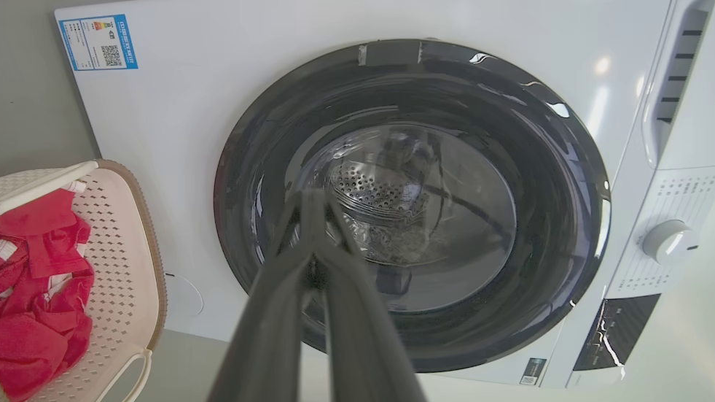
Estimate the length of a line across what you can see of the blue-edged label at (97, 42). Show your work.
Physical size ≈ 6.4 cm
Endpoints: (95, 16), (100, 69)
Size in the image = √((100 - 95)² + (69 - 16)²) = 53 px
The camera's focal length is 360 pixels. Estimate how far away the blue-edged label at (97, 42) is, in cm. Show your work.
Depth = focal length · physical size / size in the image = 360 · 6.4 / 53 = 43.5 cm
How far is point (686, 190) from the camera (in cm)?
38.6
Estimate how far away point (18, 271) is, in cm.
40.2
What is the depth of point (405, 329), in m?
0.522
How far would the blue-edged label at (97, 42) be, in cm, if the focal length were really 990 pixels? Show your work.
Depth = focal length · physical size / size in the image = 990 · 6.4 / 53 = 119.5 cm
